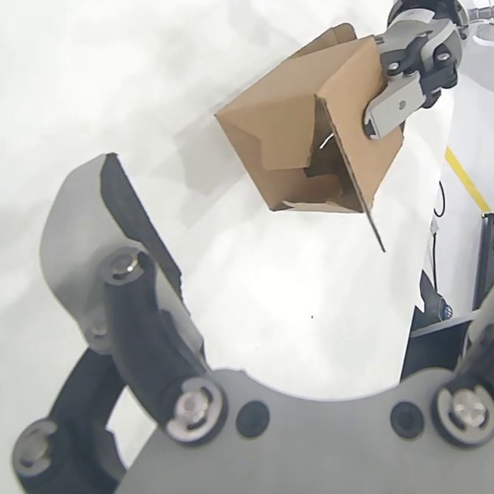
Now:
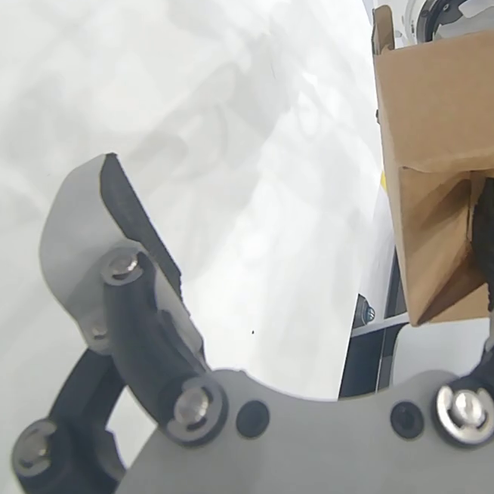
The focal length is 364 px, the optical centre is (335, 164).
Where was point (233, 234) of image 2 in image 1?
[290, 235]
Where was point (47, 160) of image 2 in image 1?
[147, 186]
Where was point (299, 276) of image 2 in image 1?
[354, 271]
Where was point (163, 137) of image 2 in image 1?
[228, 162]
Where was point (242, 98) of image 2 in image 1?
hidden
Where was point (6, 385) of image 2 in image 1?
hidden
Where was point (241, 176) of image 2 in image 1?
hidden
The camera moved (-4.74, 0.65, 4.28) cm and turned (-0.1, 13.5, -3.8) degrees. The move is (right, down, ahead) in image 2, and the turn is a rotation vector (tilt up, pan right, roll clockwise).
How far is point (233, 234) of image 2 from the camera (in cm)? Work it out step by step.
In image 1: (290, 235)
Lens distortion: small
Without the rotation = (290, 235) rotated by (0.1, -13.5, 3.8) degrees = (194, 232)
Disparity in x = 194 - 233 = -39 px
Pixels from centre = 194 - 335 = -141 px
Depth = (focal length × move right - pixels from centre × move ahead) / disparity = (364 × (-4.74) - (-141) × 4.28) / (-39) = (-1725.36 - (-603.48)) / (-39) = -1121.88 / (-39) = 28.8 cm
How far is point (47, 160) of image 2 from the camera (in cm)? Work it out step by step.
In image 1: (147, 186)
Lens distortion: too large to triangulate
Depth ≈ 17.5 cm
